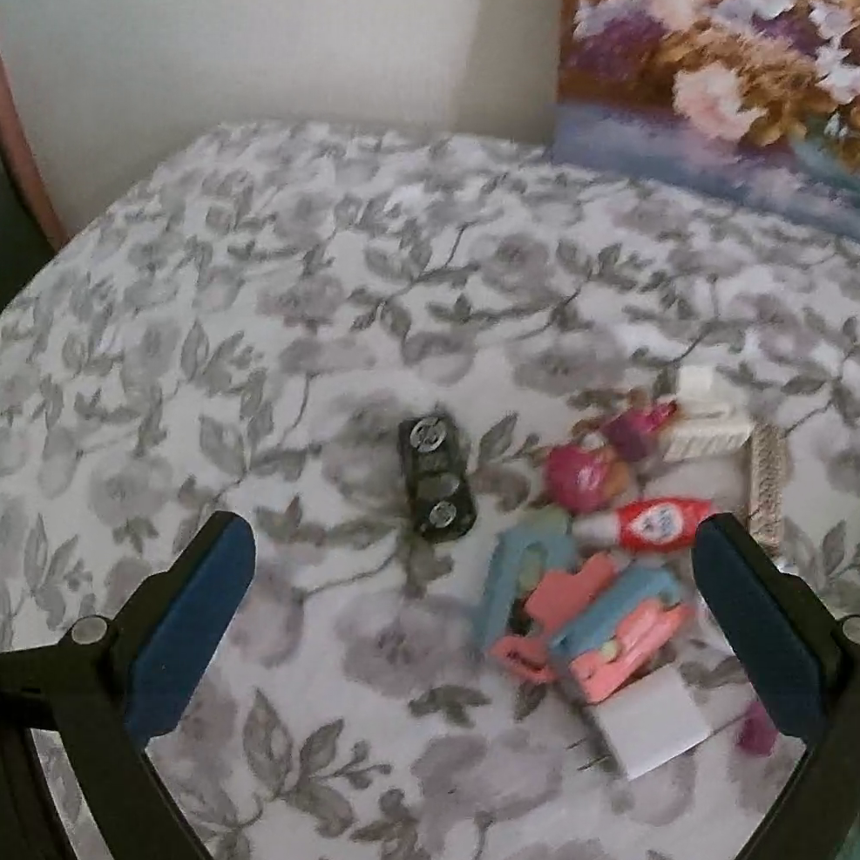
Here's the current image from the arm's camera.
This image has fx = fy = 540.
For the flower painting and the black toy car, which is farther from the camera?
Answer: the flower painting
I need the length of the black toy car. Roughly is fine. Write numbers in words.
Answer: seven centimetres
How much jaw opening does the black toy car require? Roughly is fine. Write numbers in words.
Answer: three centimetres
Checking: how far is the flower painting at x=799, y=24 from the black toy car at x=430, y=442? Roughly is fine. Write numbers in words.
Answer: forty-five centimetres
